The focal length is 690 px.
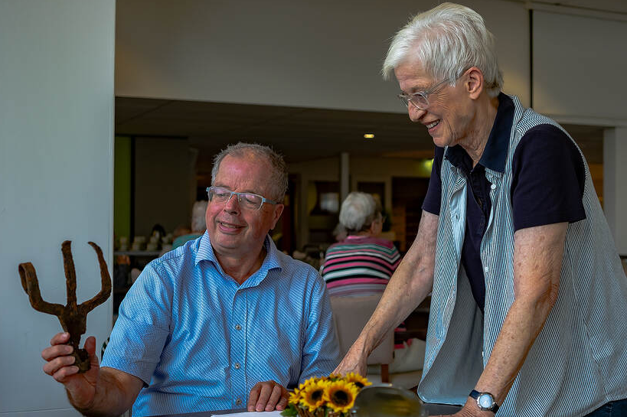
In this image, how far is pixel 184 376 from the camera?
1.84m

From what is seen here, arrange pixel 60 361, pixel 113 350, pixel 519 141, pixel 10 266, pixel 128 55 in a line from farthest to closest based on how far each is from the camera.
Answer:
pixel 128 55 → pixel 10 266 → pixel 113 350 → pixel 519 141 → pixel 60 361

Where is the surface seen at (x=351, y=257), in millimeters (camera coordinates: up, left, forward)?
(-284, -222, 4004)

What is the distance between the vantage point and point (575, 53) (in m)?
6.84

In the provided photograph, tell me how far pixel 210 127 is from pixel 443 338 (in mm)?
6673

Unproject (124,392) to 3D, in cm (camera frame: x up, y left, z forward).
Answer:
(-45, 46, 169)

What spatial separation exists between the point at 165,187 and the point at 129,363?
8183mm

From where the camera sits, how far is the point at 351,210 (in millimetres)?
4410

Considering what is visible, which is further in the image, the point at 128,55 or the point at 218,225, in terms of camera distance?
the point at 128,55

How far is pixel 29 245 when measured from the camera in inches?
142

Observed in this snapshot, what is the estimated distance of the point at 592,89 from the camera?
22.8 feet

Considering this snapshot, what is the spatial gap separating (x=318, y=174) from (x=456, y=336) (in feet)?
40.6

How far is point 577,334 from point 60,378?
39.8 inches

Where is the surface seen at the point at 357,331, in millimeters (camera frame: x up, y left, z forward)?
(-590, -213, 3309)

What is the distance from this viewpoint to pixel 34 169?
366cm

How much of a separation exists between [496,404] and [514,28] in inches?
229

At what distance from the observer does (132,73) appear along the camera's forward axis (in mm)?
5222

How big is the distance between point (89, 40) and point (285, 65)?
216 cm

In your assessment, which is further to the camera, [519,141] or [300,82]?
[300,82]

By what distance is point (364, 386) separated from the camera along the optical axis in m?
1.05

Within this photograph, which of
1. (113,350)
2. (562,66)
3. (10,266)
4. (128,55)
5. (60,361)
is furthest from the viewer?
(562,66)

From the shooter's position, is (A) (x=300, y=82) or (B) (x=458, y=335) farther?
(A) (x=300, y=82)

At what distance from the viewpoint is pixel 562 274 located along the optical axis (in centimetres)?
140
